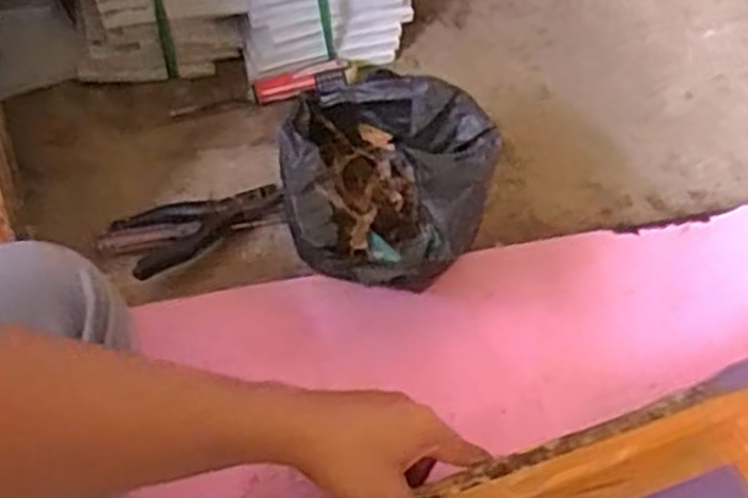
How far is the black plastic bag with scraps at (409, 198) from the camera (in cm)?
70.8
